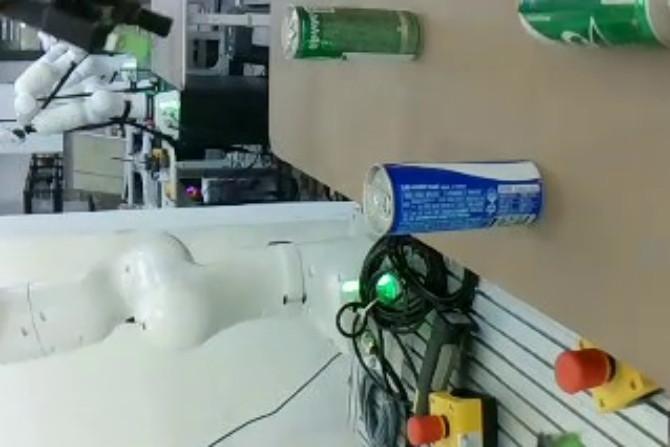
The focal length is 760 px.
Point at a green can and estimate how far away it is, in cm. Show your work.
Location: (316, 32)
Endpoints: (286, 33), (421, 33)
Apparent size = 421 - 286 = 135 px
Real size ≈ 13.5 cm
Depth = focal length × real size / apparent size = 760 × 13.5 / 135 = 76.0 cm
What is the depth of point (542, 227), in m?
0.58
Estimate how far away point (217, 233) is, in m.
1.97
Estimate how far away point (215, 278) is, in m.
1.06
